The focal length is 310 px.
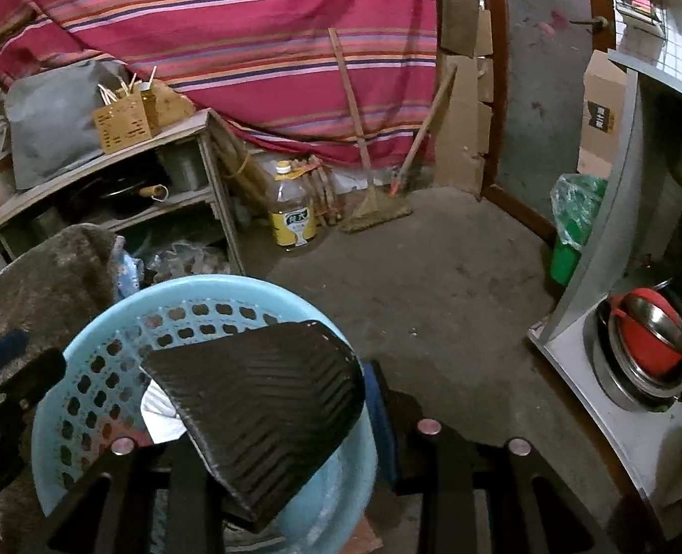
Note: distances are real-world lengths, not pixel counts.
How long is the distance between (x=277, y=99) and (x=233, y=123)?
0.186 metres

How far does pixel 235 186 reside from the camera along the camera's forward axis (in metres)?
1.024

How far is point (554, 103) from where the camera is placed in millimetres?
842

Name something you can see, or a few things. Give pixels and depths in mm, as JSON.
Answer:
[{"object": "black ribbed tray", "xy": [263, 405], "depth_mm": 78}]

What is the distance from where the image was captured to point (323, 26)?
2.891 feet

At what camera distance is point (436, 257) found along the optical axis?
108.9 centimetres

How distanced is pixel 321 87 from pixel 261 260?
2.325ft

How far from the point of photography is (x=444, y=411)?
2.191 ft

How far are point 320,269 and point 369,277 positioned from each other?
17.0cm

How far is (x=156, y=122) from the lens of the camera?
0.622 m

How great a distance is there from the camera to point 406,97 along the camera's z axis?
1183 mm

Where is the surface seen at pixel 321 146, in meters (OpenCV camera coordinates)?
(-0.075, -0.530, 1.181)

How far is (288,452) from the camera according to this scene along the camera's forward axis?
0.071 meters

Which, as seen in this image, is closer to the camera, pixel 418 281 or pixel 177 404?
pixel 177 404

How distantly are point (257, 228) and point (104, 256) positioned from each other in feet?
2.711

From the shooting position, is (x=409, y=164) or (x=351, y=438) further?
(x=409, y=164)

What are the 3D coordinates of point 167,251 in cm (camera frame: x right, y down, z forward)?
(-56.1, -8.6, 89.5)

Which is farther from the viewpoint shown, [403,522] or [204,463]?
[403,522]
